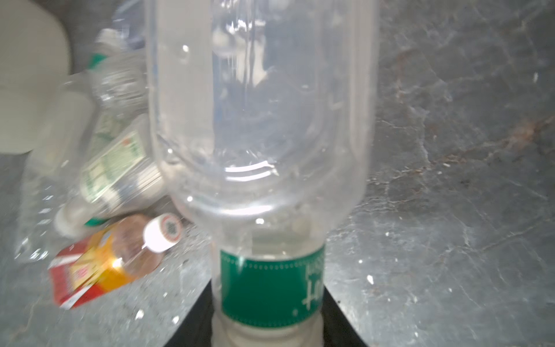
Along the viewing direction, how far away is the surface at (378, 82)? 16.9 cm
